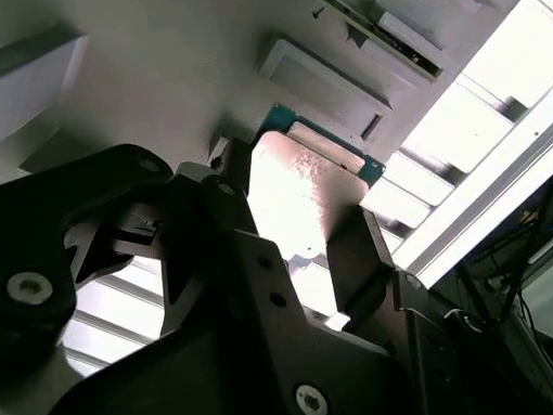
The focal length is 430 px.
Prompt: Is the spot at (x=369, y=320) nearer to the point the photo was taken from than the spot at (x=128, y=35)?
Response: yes

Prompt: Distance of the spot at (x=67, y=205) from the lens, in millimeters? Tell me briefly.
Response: 84mm from the camera.

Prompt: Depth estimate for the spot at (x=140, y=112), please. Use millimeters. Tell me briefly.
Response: Its depth is about 194mm.

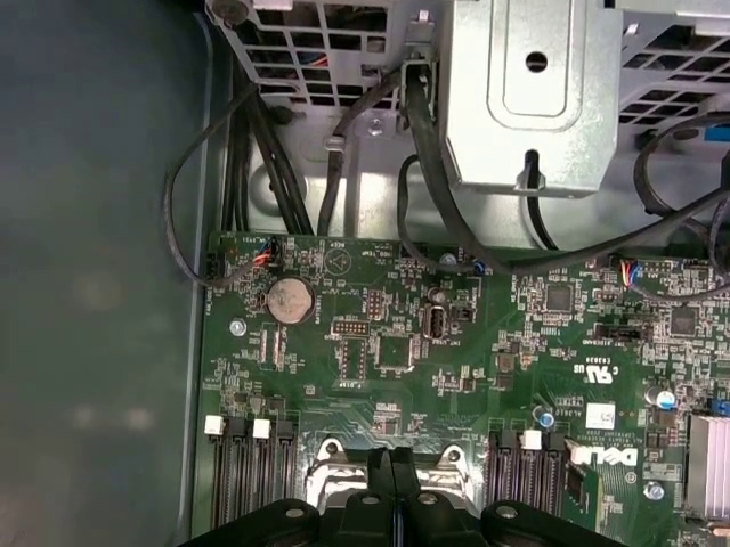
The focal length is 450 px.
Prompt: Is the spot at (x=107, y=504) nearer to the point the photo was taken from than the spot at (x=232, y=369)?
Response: yes

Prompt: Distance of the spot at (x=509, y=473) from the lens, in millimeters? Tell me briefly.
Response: 204mm from the camera.

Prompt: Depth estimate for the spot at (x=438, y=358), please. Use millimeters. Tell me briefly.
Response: Its depth is about 209mm.

